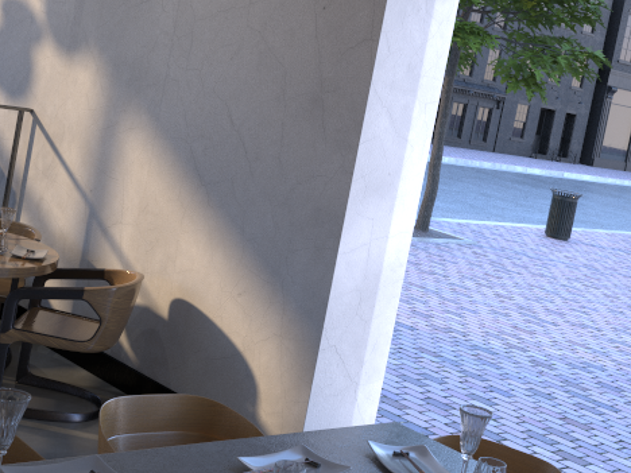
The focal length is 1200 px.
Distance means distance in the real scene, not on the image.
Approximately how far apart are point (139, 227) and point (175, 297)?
536 millimetres

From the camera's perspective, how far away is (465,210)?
22.1 metres

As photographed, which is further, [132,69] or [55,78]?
[55,78]

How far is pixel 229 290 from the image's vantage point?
631cm

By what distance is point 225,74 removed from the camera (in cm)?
641

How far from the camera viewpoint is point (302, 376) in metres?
5.87

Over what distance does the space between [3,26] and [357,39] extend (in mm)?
3450

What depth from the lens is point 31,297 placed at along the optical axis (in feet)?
20.1

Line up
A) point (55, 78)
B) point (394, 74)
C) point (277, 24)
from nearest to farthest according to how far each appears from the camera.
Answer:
point (394, 74) < point (277, 24) < point (55, 78)

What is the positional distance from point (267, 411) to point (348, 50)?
1.84 m

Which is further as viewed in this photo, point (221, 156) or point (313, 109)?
point (221, 156)

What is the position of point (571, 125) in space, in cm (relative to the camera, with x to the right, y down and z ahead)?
(998, -432, 4611)

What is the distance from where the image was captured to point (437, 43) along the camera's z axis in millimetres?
5849

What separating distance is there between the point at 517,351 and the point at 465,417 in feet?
24.8

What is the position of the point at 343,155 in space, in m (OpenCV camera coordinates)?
(0.13, -0.39, 5.73)

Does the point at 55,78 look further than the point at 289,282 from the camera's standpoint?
Yes

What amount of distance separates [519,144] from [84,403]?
127 ft

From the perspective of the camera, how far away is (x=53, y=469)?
260 cm

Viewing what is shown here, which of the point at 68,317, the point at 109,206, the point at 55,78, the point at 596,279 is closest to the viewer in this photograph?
the point at 68,317

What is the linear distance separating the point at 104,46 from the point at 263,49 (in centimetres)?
149

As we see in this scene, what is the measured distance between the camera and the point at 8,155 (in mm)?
8049

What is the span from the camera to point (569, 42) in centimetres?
1687

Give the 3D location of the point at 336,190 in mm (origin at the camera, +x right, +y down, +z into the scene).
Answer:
(102, -222, 5753)
